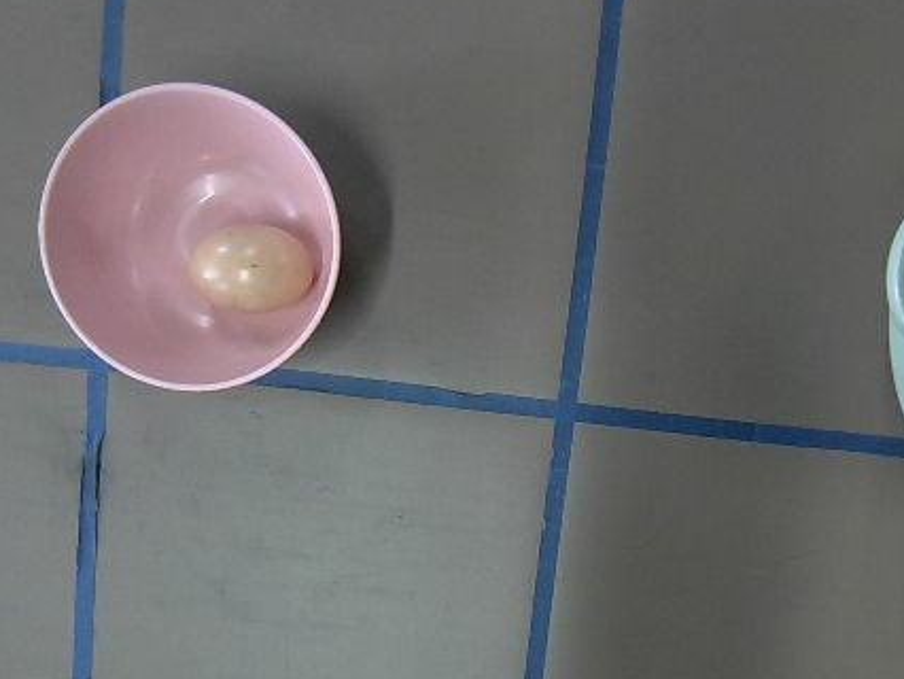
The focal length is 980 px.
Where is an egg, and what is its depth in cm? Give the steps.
Pixel: (247, 268)
Endpoints: (189, 267), (313, 267)
Span in the image = 313 − 189 = 124 px
Physical span ≈ 5.8 cm
Distance from the camera = focal length × physical span / span in the image = 980 × 5.8 / 124 = 45.8 cm
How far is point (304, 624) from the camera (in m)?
0.522
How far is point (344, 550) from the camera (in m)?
0.516
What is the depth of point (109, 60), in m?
0.482
